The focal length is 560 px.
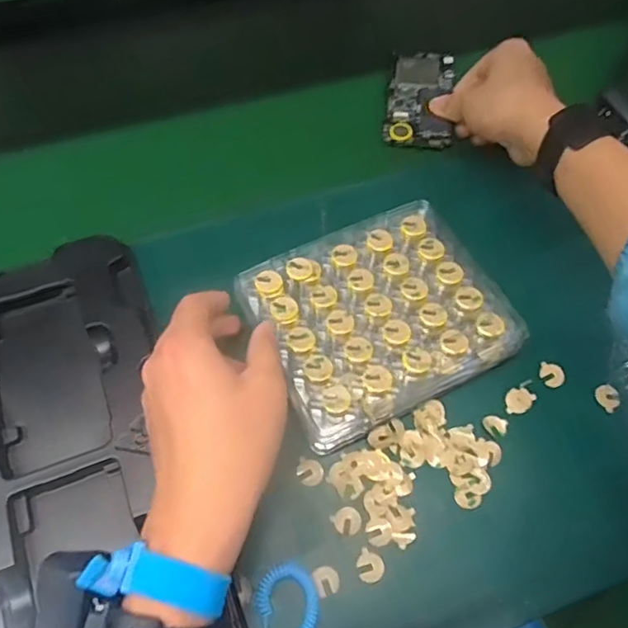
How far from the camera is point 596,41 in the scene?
0.739 meters

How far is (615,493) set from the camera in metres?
0.455

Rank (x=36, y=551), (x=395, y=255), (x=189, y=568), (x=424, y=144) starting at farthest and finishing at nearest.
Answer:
(x=424, y=144) → (x=395, y=255) → (x=36, y=551) → (x=189, y=568)

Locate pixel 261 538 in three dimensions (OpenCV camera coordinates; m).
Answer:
(-0.035, 0.148, 0.369)

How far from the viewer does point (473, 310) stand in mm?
410

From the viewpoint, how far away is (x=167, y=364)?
315 mm

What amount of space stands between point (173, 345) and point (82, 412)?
0.127m

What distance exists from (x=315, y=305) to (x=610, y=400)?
235 millimetres

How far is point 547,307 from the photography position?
49.4cm

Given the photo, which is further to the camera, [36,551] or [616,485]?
[616,485]

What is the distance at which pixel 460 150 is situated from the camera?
538 millimetres

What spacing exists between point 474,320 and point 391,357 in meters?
0.068

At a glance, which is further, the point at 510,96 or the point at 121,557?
the point at 510,96

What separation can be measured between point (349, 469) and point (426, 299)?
0.135 m

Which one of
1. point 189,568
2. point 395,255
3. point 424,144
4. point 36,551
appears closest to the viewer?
point 189,568

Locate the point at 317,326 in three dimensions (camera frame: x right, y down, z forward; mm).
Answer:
(3, 9, 404)

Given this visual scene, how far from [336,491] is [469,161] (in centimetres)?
33.5

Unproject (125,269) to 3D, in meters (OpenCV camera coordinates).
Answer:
(-0.145, -0.034, 0.436)

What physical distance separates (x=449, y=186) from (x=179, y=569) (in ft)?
1.361

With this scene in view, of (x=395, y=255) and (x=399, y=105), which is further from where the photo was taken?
(x=399, y=105)

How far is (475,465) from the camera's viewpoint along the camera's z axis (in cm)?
39.2

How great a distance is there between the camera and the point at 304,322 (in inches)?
15.95

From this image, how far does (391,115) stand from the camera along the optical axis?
556 mm
